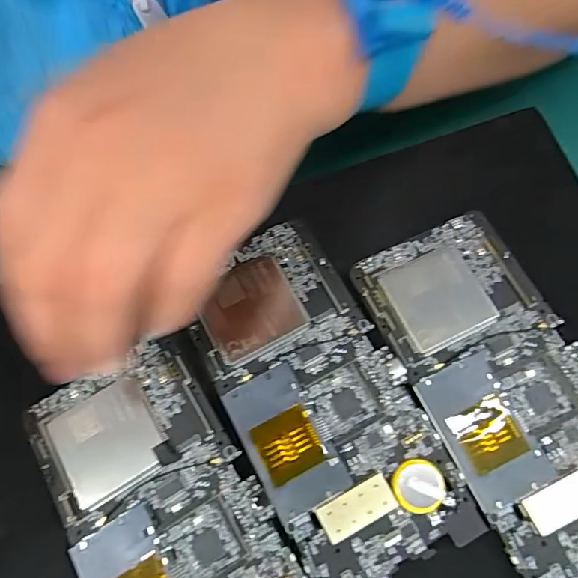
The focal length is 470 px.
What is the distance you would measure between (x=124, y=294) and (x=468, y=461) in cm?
14.6

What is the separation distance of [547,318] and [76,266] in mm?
192

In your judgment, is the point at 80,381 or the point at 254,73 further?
the point at 80,381

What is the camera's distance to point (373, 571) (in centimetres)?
17.6

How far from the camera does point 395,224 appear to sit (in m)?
0.232

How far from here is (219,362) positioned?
0.683 feet

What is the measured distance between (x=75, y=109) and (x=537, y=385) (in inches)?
7.89

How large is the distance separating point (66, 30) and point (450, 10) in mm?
141

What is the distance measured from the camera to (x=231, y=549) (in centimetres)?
18.0

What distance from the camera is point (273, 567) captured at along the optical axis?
0.176 meters

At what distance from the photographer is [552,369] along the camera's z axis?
201mm

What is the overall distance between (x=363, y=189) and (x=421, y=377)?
99 mm

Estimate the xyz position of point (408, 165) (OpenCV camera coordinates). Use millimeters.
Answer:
(61, -62, 241)

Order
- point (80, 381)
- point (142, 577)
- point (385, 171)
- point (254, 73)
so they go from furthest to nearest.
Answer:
1. point (385, 171)
2. point (80, 381)
3. point (142, 577)
4. point (254, 73)

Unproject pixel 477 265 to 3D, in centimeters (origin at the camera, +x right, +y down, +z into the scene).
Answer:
(8.8, -1.1, 21.9)

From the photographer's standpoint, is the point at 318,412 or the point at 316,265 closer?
the point at 318,412

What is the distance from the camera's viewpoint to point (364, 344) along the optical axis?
0.208m

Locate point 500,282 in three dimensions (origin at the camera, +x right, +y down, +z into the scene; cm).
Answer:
(9.8, -0.3, 21.7)

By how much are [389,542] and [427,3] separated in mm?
192

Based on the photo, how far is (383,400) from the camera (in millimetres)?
199

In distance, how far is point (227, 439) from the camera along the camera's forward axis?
0.645ft

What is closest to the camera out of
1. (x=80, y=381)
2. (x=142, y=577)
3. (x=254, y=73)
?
(x=254, y=73)
